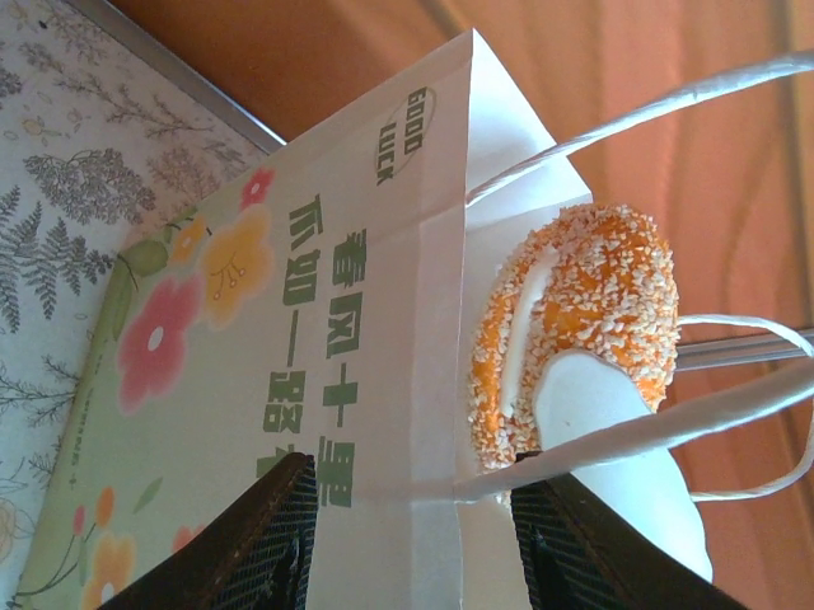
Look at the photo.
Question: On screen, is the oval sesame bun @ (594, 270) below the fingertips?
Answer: no

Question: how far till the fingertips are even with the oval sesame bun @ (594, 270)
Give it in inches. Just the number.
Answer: 2.8

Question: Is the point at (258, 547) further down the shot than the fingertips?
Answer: yes

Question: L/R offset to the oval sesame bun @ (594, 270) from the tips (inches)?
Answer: right 2.2

